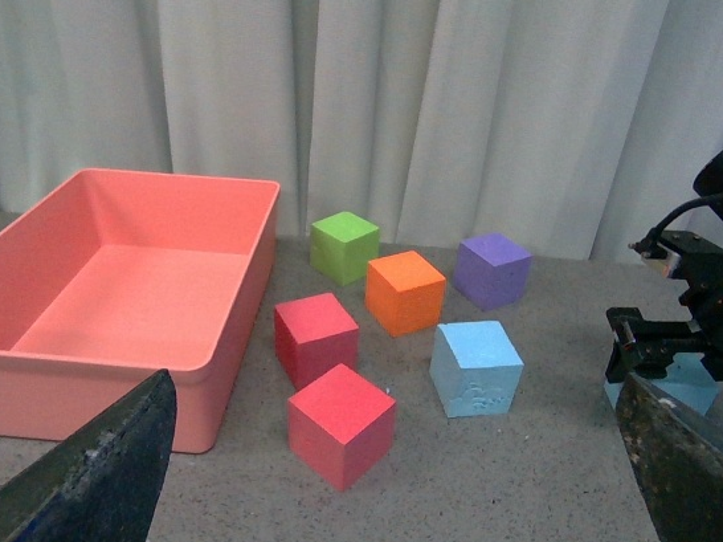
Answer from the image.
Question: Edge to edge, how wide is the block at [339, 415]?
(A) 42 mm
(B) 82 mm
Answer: B

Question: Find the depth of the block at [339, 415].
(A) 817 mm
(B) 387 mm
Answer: B

